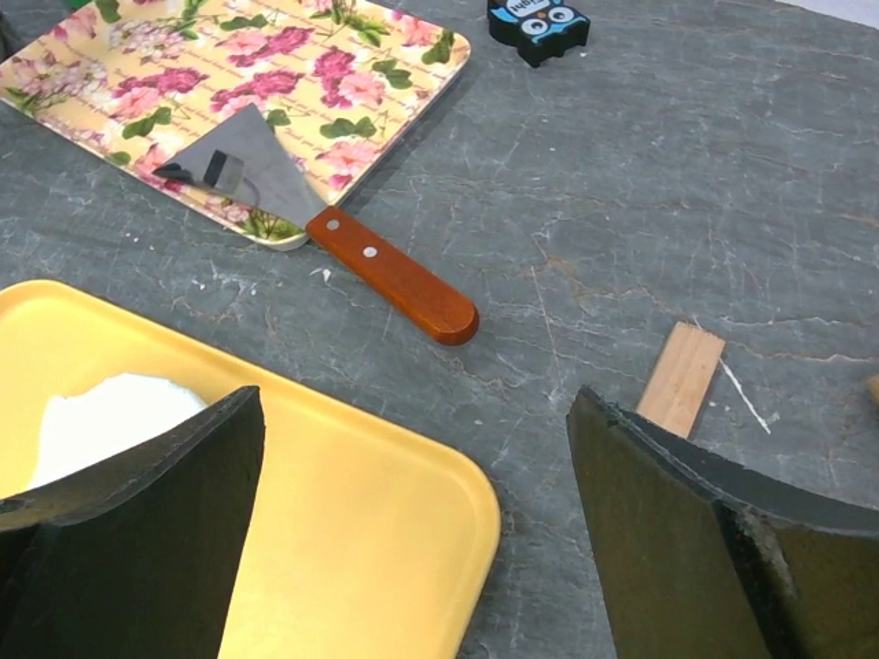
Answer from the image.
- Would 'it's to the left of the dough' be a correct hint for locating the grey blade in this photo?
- no
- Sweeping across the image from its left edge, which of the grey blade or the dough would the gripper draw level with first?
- the dough
